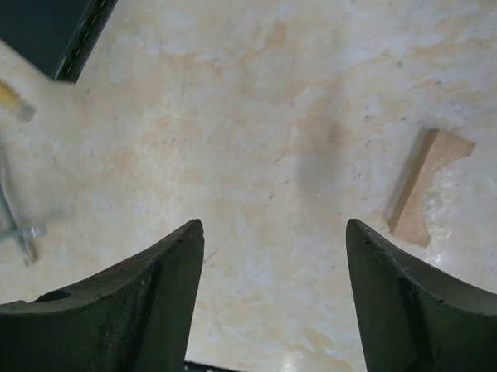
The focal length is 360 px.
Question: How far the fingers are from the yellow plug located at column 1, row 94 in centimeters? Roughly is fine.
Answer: The distance separating the yellow plug located at column 1, row 94 from the fingertips is 30 centimeters.

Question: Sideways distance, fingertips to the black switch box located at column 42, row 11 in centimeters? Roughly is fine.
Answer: Measured left/right from the fingertips, the black switch box located at column 42, row 11 sits 17 centimeters left.

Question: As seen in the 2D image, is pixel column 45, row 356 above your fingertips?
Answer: No.

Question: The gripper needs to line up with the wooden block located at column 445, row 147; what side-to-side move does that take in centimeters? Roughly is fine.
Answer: I need to move sideways to line up with the wooden block located at column 445, row 147, and the move is 11 centimeters right.

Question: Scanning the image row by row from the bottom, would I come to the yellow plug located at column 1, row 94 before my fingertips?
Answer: No.

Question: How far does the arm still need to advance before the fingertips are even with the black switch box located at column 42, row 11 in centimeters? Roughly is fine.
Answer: The gripper's remaining advance to be level with the black switch box located at column 42, row 11 is 18 centimeters.

